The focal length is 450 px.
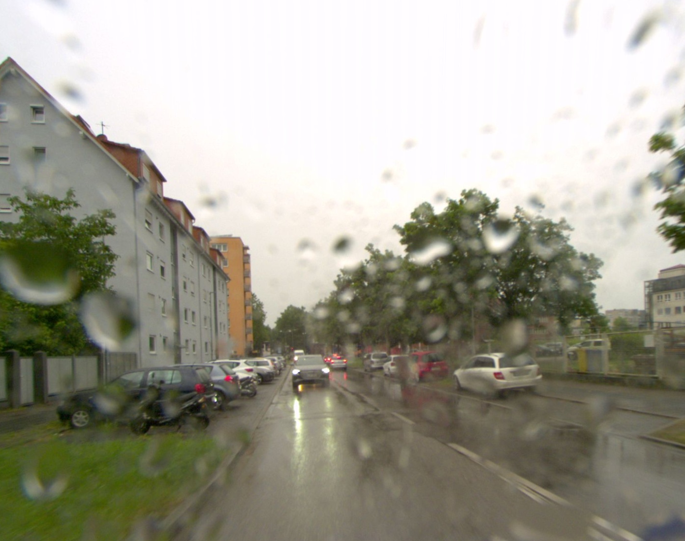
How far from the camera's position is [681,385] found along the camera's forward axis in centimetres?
1226

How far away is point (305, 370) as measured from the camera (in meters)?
21.2

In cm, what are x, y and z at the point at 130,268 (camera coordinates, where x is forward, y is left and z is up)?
(2797, 1253, -9)

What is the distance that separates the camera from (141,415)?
29.9ft

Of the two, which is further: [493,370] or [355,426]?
[493,370]

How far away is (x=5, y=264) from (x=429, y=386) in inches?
627

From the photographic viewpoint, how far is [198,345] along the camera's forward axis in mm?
42786

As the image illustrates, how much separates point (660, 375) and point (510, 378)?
4694 mm

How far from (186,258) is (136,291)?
13.6m

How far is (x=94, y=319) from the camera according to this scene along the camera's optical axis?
66.1ft

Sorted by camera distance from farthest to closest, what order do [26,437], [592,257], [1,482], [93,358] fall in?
[592,257] > [93,358] > [26,437] > [1,482]

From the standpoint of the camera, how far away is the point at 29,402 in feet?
53.4

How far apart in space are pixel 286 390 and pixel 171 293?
17.6m

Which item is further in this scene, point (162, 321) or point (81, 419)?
point (162, 321)

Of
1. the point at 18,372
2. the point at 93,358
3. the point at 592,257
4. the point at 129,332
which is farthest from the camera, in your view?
the point at 592,257

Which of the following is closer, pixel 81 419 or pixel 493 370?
pixel 81 419

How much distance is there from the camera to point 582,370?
1739 centimetres

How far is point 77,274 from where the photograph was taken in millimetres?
19974

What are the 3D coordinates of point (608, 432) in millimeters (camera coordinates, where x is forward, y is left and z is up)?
(8259, -5347, -3202)

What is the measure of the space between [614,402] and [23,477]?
528 inches

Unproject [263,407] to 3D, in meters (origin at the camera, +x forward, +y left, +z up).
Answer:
(14.13, 2.54, -4.48)

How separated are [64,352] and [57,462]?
49.0 feet

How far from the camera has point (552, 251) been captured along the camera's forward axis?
91.6ft
